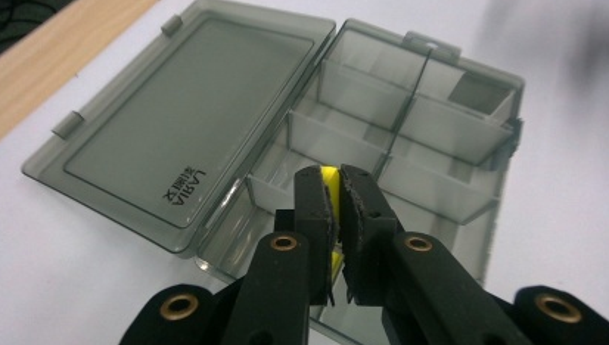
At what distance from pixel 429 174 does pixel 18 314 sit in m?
0.24

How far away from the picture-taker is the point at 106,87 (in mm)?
239

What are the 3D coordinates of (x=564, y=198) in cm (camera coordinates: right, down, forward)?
(18.0, 1.8, 22.2)

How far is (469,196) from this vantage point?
180 millimetres

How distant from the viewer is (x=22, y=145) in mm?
220

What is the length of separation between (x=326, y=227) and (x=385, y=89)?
155mm

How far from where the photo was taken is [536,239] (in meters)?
0.21

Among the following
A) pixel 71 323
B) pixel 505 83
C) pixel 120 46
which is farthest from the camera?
pixel 120 46

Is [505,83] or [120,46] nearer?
[505,83]

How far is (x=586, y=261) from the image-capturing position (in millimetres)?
202

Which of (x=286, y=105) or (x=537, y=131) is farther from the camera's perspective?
(x=537, y=131)

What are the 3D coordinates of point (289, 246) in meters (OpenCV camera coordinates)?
(-0.003, 0.016, 0.069)

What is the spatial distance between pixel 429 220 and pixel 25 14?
1.75 metres

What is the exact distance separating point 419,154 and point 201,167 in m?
0.15

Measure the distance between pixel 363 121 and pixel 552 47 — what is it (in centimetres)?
20.3

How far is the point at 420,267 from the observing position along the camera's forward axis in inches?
2.49

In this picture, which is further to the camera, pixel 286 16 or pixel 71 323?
pixel 286 16

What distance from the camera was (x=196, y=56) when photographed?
0.26 meters

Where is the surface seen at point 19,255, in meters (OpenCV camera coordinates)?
(-0.167, 0.049, 0.186)

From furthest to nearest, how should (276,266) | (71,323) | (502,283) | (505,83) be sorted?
(505,83)
(502,283)
(71,323)
(276,266)

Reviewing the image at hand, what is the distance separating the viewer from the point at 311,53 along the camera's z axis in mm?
252

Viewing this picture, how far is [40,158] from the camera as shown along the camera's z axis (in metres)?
0.21

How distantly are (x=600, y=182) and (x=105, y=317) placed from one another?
334 millimetres
